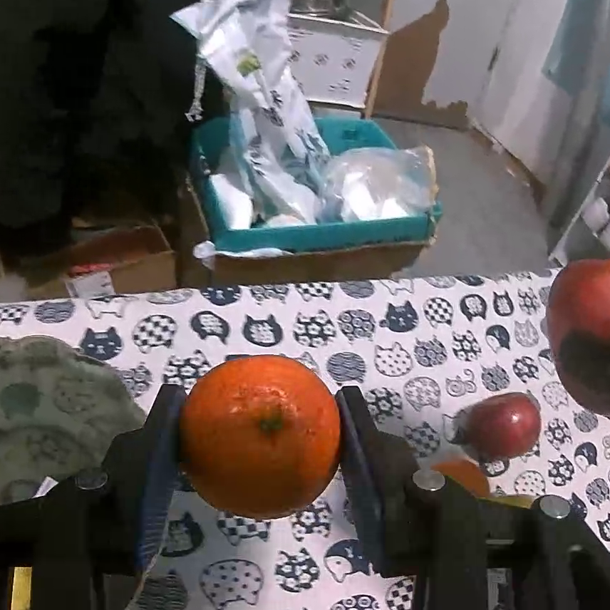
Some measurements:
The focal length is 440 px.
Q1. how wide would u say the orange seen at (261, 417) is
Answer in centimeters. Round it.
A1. I'd say 4 centimeters.

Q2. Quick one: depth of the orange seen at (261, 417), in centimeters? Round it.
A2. The orange seen at (261, 417) sits about 10 centimeters away.

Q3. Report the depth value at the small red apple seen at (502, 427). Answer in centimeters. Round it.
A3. About 33 centimeters.

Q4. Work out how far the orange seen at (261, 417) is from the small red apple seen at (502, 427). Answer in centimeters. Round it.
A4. It's about 33 centimeters.

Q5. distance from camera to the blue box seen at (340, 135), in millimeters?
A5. Its depth is about 779 millimeters.

